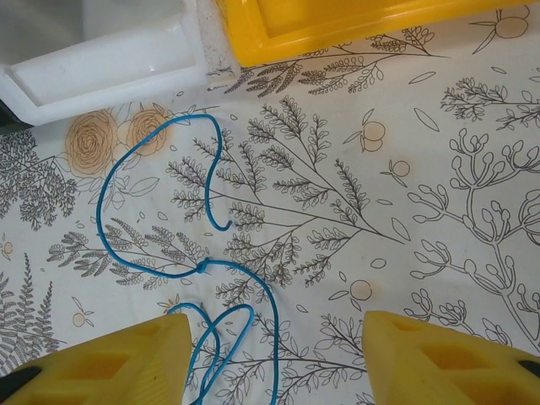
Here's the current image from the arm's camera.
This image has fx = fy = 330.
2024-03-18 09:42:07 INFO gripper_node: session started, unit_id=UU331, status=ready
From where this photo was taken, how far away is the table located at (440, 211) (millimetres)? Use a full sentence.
The table located at (440, 211) lies at roughly 135 mm from the camera.
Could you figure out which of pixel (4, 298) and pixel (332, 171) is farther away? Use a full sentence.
Looking at pixel (4, 298) and pixel (332, 171), the one further back is pixel (4, 298).
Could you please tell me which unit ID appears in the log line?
The unit ID in the log line is UU331.
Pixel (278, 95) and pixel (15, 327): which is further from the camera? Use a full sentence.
Of pixel (278, 95) and pixel (15, 327), the camera is farther from pixel (15, 327).
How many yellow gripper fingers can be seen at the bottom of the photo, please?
Two gripper fingers
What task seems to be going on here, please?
The gripper seems to be getting ready to handle or untie the knotted blue cord lying on the patterned cloth.
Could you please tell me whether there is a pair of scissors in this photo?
No, there is no pair of scissors to be seen in the photo.
